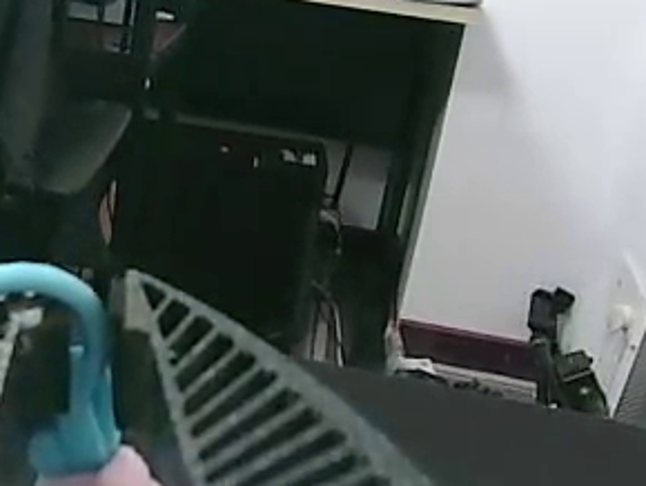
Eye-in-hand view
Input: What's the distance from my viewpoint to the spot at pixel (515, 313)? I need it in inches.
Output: The camera is 70.2 in from the spot at pixel (515, 313).
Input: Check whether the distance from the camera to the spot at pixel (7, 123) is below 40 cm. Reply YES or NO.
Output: NO
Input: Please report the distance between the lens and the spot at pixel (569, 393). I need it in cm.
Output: About 157.8 cm from the camera.
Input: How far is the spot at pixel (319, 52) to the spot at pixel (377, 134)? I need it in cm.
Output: I'd say 17.8 cm.
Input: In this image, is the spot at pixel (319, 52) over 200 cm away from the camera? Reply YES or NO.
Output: NO
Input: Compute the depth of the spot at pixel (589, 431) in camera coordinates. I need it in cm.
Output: 46.6 cm or so.
